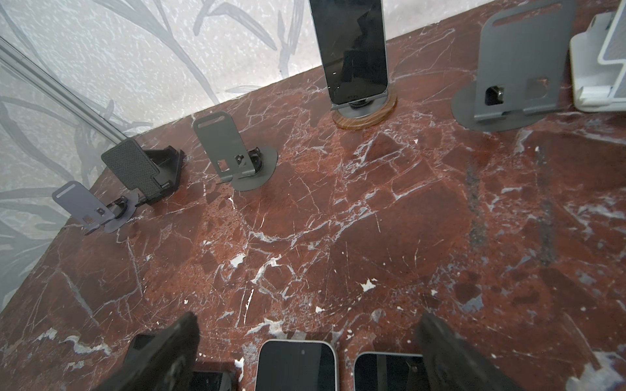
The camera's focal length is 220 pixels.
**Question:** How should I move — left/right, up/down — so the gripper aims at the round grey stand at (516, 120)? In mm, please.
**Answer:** 219 millimeters right, 52 millimeters up.

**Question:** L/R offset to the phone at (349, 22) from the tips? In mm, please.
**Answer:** 50 millimeters right.

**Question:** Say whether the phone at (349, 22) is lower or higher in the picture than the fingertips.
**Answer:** Higher.

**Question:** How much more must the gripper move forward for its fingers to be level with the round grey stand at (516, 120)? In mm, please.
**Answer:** 170 millimeters.

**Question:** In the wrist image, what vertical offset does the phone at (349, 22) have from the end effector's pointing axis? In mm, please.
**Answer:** 137 millimeters up.

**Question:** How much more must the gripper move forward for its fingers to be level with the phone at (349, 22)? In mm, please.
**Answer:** 223 millimeters.

